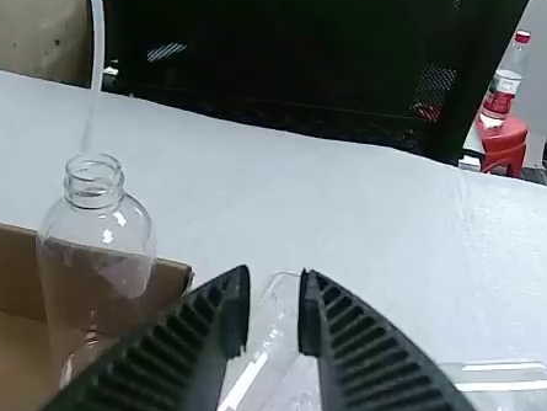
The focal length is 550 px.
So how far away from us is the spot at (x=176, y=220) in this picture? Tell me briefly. Depth: 0.346 meters.
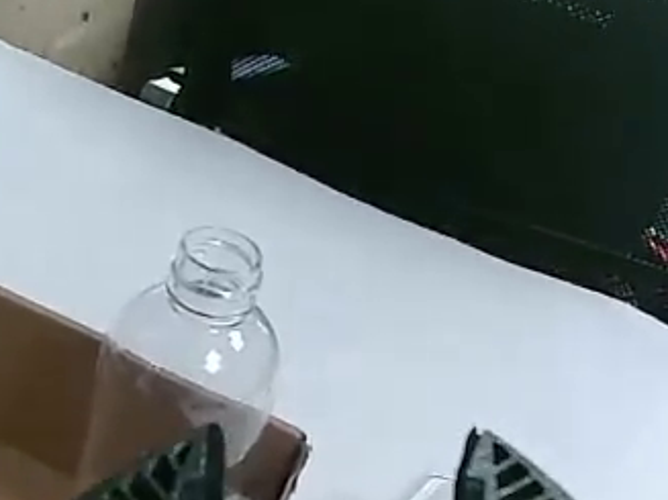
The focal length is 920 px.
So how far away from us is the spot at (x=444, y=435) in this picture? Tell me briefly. Depth: 0.340 meters.
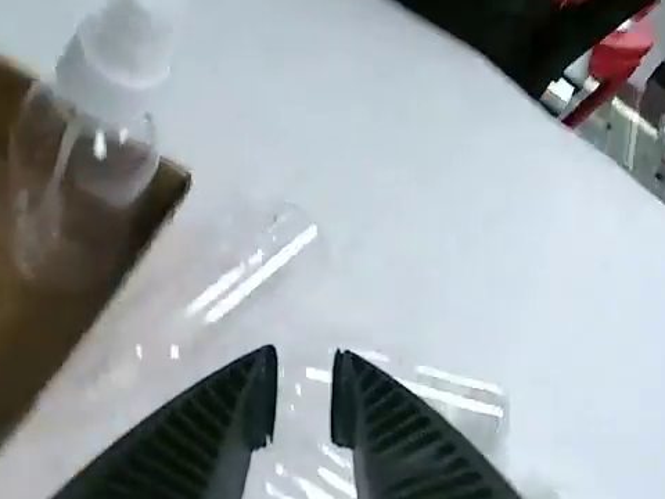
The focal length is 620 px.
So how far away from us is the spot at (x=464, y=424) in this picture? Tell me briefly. Depth: 0.300 meters.
